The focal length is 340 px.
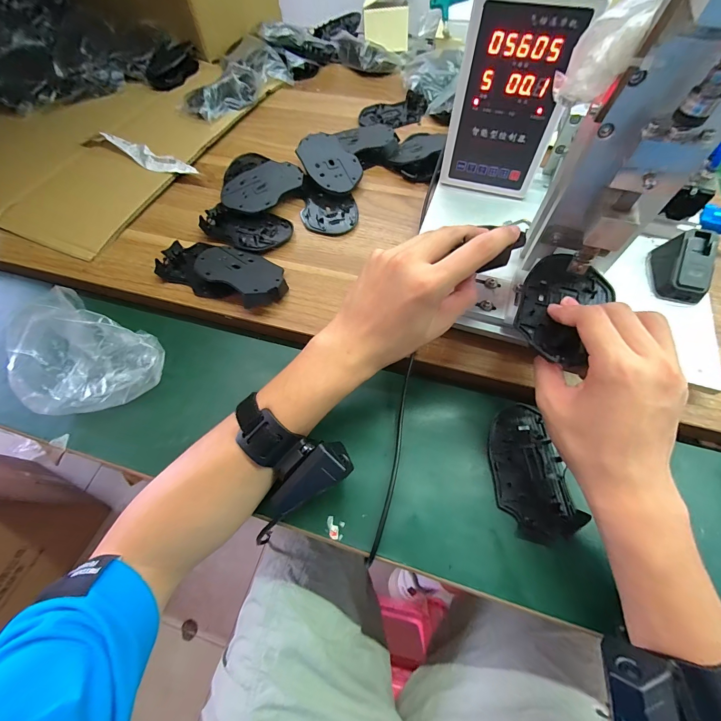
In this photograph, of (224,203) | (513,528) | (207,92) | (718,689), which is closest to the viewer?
(718,689)

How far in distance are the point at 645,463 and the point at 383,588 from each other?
826 mm

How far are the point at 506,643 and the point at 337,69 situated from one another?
3.124 feet

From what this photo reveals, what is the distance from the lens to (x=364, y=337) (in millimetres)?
256

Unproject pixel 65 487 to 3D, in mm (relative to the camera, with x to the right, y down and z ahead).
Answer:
(-795, 343, 906)

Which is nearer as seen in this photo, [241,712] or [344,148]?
[241,712]

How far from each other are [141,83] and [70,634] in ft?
2.69

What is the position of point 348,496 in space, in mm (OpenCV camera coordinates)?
(-11, 127, 314)

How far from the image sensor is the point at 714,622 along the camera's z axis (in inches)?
7.99

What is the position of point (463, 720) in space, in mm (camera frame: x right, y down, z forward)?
(111, 386, 361)

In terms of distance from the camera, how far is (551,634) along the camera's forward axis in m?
0.38

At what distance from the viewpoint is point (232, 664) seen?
381mm

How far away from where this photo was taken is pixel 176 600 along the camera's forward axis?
0.88m

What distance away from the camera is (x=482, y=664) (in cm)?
39.1

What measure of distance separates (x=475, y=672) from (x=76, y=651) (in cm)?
39.8

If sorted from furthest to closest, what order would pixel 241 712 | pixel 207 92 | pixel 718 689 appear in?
pixel 207 92, pixel 241 712, pixel 718 689

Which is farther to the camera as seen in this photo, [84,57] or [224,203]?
[84,57]

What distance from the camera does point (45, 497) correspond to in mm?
873

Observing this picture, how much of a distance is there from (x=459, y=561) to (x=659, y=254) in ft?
1.20

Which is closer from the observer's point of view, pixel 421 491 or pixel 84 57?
pixel 421 491

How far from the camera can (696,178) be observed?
0.33m

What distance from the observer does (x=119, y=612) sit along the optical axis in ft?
0.73

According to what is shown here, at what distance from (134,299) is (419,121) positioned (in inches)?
20.18
